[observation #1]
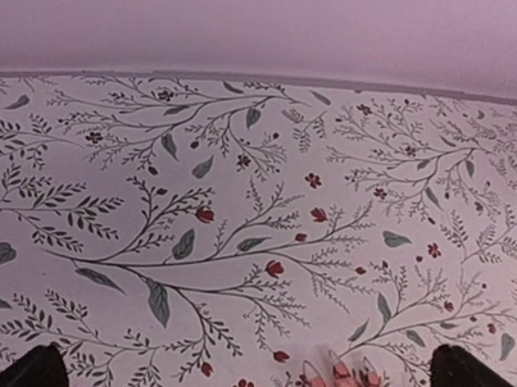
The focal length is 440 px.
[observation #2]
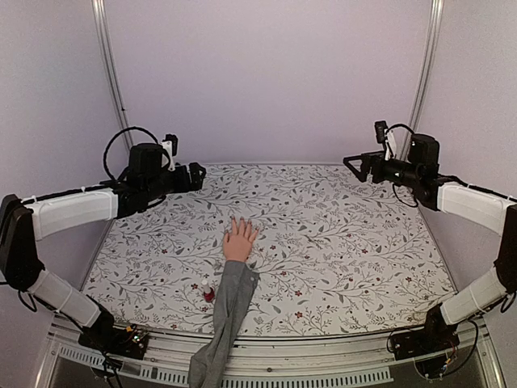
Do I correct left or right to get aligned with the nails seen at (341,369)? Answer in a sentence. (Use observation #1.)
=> It's right for the nails seen at (341,369).
